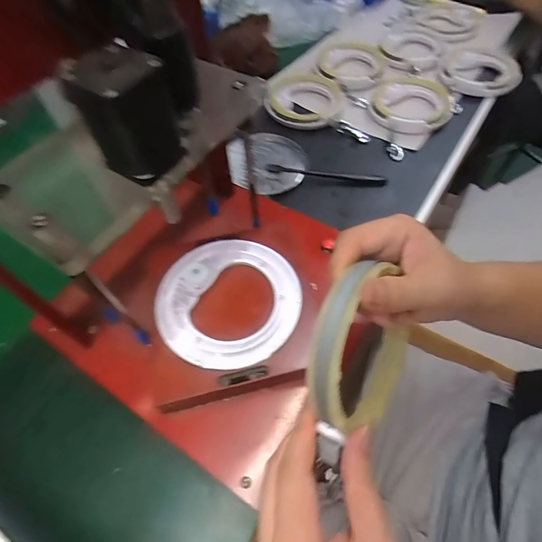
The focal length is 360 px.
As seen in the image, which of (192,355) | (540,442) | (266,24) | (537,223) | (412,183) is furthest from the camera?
(537,223)

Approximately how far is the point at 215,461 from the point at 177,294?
15.0 centimetres

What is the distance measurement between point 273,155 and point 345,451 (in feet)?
1.475

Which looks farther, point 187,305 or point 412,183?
point 412,183

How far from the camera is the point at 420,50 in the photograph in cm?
70.3

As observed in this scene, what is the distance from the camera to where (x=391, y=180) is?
1.744ft

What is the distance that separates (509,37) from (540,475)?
82.8 cm

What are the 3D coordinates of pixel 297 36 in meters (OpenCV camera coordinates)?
(0.057, -0.505, 0.763)

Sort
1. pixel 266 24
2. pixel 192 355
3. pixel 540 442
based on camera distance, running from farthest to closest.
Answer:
pixel 266 24 > pixel 540 442 > pixel 192 355

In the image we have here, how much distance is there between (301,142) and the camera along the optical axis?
575 millimetres

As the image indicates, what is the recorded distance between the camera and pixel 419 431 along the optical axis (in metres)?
0.485

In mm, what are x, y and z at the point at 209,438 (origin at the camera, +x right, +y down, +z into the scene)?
(-53, 145, 316)

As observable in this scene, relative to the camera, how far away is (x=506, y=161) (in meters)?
1.362

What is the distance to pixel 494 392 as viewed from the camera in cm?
51.2

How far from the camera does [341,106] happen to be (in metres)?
0.631

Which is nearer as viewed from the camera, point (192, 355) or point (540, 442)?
point (192, 355)

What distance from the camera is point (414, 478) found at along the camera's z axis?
0.442 meters

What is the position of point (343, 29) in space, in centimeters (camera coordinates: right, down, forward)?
(15.7, -52.6, 77.2)

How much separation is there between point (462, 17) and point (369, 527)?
3.100 ft

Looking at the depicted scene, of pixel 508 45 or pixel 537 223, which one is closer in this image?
pixel 508 45

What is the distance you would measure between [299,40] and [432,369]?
2.315ft

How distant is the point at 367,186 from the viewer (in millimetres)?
527

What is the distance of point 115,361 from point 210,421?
0.370 ft
